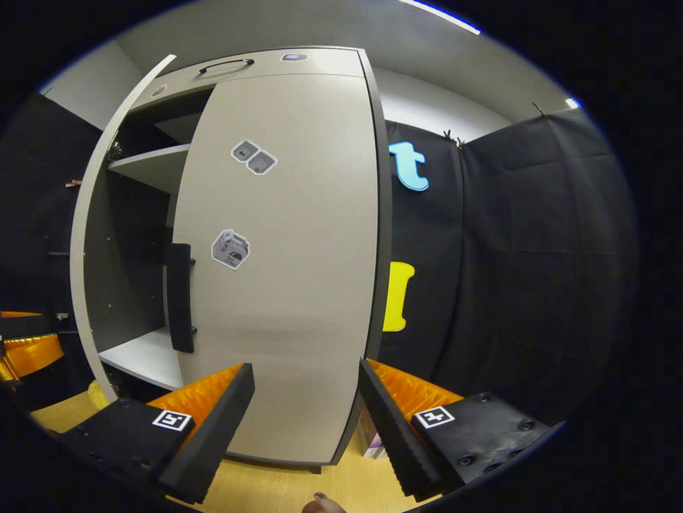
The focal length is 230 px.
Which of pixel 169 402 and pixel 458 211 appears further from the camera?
pixel 458 211

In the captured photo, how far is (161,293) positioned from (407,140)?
4.074 feet

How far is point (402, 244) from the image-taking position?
93.3 centimetres

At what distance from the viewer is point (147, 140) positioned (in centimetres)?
32.5

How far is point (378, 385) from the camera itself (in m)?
0.108

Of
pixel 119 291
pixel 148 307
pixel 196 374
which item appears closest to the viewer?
pixel 196 374

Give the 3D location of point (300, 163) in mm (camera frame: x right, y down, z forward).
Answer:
(-45, -126, 249)

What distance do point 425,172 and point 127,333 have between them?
4.198 ft

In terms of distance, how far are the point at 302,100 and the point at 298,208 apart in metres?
0.190

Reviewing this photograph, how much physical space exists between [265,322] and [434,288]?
86.5 cm

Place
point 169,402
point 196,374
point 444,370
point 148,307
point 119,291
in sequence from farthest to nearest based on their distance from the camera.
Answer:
1. point 444,370
2. point 148,307
3. point 119,291
4. point 196,374
5. point 169,402

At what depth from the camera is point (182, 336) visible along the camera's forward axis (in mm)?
199

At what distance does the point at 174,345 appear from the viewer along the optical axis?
0.647 feet

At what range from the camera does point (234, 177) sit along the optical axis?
240 mm

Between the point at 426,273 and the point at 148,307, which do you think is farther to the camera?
the point at 426,273

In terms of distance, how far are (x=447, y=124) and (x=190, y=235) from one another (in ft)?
4.852

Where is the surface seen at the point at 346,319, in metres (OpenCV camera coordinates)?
(0.008, 0.083, 0.257)

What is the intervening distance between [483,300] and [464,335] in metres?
0.194

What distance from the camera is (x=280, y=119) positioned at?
0.246 metres

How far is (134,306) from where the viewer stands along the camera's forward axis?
0.359 m

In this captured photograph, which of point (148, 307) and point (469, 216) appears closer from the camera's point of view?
point (148, 307)

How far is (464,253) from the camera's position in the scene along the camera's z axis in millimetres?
953

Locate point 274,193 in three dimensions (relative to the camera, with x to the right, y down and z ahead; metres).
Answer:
(-0.074, -0.083, 0.246)
